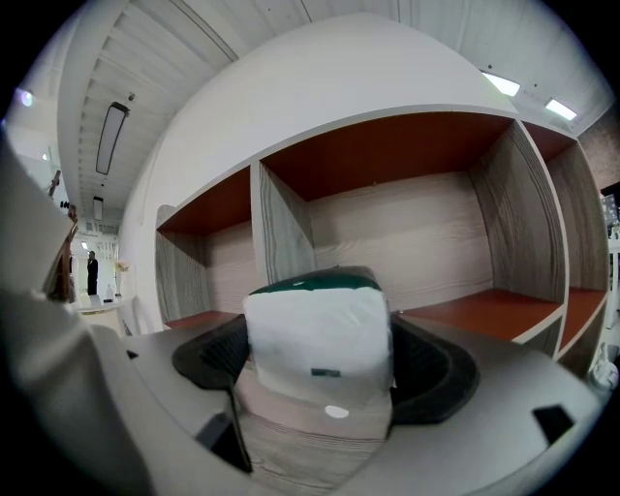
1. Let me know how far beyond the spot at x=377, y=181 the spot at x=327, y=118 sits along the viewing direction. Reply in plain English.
5.5 centimetres behind.
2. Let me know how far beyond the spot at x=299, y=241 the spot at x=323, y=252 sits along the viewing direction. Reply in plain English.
4.7 centimetres behind.
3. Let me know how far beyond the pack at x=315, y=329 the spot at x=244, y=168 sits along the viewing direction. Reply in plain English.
7.0 centimetres behind.
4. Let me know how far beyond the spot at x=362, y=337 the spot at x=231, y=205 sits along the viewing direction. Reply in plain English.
15.5 centimetres behind.
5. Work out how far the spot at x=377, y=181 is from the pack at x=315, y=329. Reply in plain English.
They're about 22.1 centimetres apart.
